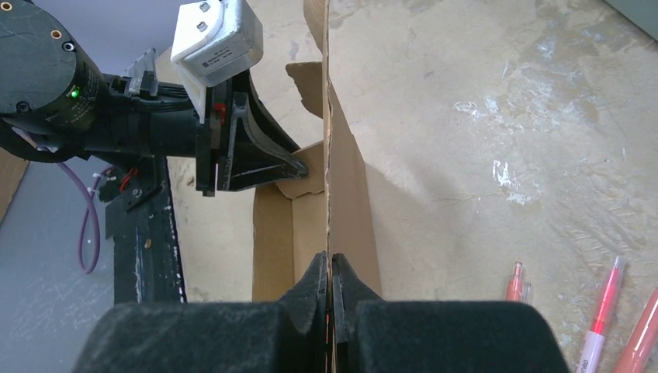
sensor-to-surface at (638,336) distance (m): 0.20
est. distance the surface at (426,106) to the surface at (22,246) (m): 0.76
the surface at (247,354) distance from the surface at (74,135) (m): 0.26
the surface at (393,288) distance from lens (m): 0.29
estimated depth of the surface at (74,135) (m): 0.22
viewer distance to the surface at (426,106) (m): 0.35
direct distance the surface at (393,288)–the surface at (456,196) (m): 0.10
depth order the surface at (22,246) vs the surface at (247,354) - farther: surface at (22,246)
